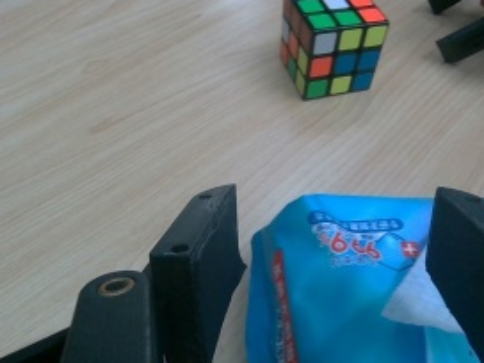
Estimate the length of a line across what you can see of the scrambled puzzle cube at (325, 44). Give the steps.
Real size ≈ 7.4 cm
Opposite edges: (282, 44), (381, 44)
Size in the image = 381 − 282 = 99 px
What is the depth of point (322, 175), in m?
0.248
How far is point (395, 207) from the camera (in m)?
0.163
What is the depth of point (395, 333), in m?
0.124
